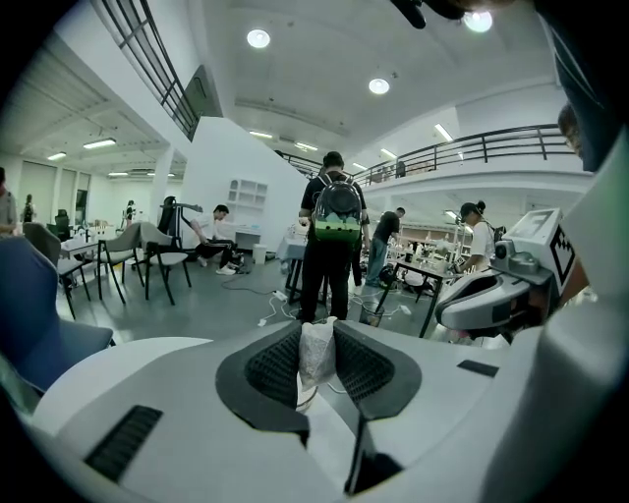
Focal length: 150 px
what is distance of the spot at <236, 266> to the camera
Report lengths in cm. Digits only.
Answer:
284.2
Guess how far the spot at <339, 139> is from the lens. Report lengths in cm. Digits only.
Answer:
725.2
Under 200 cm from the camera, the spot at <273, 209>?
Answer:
no
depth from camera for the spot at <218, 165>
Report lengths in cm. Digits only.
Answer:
348.8
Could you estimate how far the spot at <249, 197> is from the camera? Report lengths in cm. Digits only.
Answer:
392.2
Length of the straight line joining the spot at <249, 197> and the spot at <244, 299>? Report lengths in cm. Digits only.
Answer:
312.6
